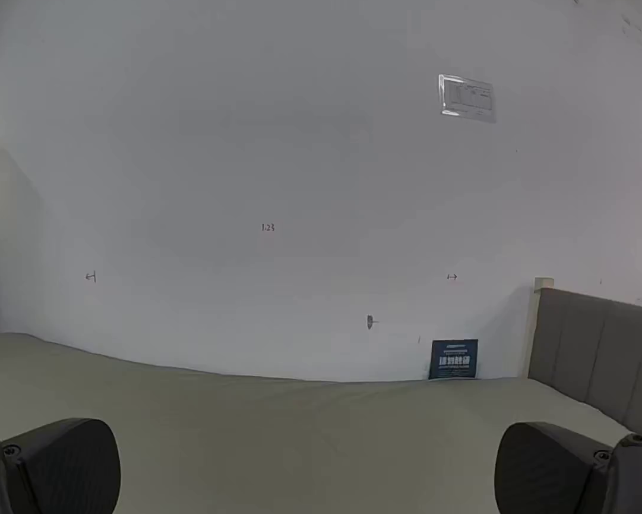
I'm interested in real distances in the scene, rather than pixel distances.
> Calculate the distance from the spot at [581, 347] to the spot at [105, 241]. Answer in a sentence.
The spot at [581, 347] and the spot at [105, 241] are 153 centimeters apart.
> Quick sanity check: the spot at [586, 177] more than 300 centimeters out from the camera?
no
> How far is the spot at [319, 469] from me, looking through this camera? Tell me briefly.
The spot at [319, 469] is at a depth of 54 centimeters.
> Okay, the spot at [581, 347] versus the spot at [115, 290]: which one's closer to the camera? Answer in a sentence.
Of the spot at [581, 347] and the spot at [115, 290], the one in front from the camera's view is the spot at [581, 347].
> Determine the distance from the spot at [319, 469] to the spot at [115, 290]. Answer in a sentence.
Between the spot at [319, 469] and the spot at [115, 290], the distance is 89 centimeters.
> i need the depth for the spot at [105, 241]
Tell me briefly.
The spot at [105, 241] is at a depth of 101 centimeters.
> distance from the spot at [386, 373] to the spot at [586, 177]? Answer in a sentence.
Measured point to point, the spot at [386, 373] and the spot at [586, 177] are 112 centimeters apart.
